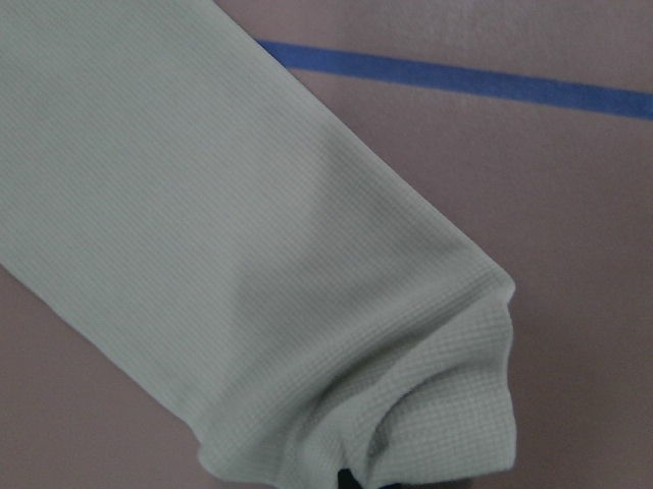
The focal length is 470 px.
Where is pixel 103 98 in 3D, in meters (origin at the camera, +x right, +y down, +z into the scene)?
(-0.101, -0.066, 0.213)

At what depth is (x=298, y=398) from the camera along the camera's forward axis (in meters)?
0.178

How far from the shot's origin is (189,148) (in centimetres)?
20.7

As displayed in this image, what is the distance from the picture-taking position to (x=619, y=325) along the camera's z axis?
18.2cm

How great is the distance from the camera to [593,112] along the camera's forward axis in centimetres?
18.4

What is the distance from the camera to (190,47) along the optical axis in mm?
208

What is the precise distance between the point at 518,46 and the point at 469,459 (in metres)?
0.156

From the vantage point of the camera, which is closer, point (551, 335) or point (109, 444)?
point (551, 335)

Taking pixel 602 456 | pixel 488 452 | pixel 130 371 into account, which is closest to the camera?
pixel 488 452

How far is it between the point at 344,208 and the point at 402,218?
0.024 m

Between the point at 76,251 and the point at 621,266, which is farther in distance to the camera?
the point at 76,251

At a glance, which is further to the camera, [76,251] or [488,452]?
[76,251]

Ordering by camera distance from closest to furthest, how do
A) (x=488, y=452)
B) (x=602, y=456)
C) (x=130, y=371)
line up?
(x=488, y=452) < (x=602, y=456) < (x=130, y=371)

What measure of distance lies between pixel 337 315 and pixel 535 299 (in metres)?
0.078

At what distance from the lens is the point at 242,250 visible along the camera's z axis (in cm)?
20.0

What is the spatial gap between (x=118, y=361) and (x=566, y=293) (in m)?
0.190

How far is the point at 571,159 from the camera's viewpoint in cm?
18.5

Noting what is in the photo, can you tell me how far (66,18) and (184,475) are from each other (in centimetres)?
21.2

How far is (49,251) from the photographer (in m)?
0.214

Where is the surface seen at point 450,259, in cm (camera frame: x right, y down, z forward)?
(4.8, 0.6, 18.5)

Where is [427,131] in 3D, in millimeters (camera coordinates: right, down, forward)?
(41, -46, 193)

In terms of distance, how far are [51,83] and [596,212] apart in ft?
0.796

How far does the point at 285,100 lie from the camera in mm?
202
